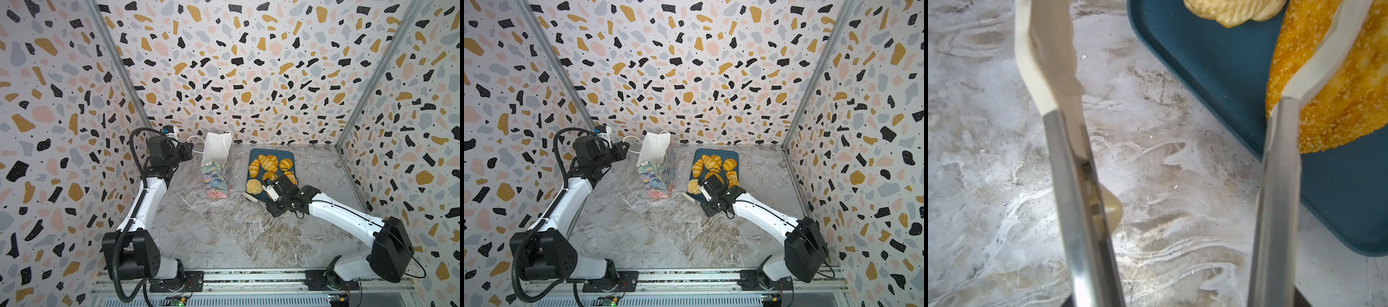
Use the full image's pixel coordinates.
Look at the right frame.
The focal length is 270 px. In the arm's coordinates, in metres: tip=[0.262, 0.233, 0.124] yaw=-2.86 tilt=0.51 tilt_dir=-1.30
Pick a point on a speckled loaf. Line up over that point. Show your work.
Speckled loaf: at (1386, 61)
Where the gripper would land: (1181, 208)
Offset right in the image ≈ 0.109 m
Offset up in the image ≈ 0.087 m
Image right, in the arm's axes = (cos(yaw), sin(yaw)) = (cos(-2.86), sin(-2.86)) = (-0.961, -0.278)
Image up, in the arm's axes = (-sin(yaw), cos(yaw)) = (0.278, -0.961)
Move = offset right × image right + offset up × image up = 0.109 × (-0.961, -0.278) + 0.087 × (0.278, -0.961) = (-0.081, -0.114) m
New position = tip + move = (0.262, 0.233) + (-0.081, -0.114) = (0.181, 0.119) m
Distance to move = √((-0.081)² + (-0.114)²) = 0.140 m
Lined up before moving (within 0.02 m)? 0.140 ≥ 0.02, so no
